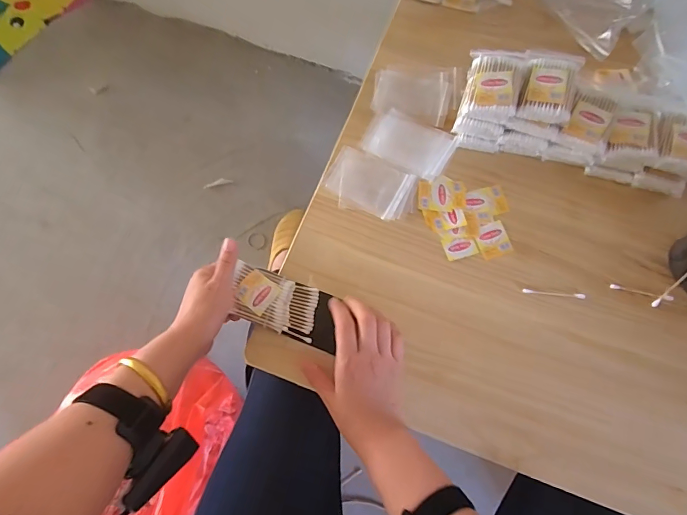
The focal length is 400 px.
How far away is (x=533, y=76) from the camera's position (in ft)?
1.449

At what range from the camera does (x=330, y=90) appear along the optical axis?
107.9 cm

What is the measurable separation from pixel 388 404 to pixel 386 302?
113 mm

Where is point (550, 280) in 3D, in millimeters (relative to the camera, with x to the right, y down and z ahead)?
(244, 27, 456)

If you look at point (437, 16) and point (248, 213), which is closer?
point (437, 16)

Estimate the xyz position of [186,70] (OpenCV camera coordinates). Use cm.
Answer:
(-43.2, -51.5, 111.9)

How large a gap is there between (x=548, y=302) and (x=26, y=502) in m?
0.488

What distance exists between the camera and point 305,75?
1091 mm

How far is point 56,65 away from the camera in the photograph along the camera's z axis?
3.735 feet

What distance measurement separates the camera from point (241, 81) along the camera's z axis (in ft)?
3.618

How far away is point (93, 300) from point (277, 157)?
565mm

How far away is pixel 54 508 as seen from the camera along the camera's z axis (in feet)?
0.861

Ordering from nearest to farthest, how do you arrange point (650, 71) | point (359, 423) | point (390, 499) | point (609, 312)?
point (390, 499)
point (359, 423)
point (609, 312)
point (650, 71)

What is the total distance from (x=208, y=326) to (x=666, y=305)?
0.510 m

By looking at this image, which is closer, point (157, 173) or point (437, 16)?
point (437, 16)

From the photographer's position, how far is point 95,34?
116.4cm

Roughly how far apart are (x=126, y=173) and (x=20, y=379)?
1.699ft

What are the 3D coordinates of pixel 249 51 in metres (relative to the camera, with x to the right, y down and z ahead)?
(-0.256, -0.566, 1.106)

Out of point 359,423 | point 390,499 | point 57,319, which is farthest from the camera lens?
point 57,319

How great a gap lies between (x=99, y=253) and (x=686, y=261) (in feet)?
3.628

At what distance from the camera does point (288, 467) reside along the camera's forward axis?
0.479 meters

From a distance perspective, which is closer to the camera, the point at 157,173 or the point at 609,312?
the point at 609,312

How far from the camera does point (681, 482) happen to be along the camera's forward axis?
402 mm
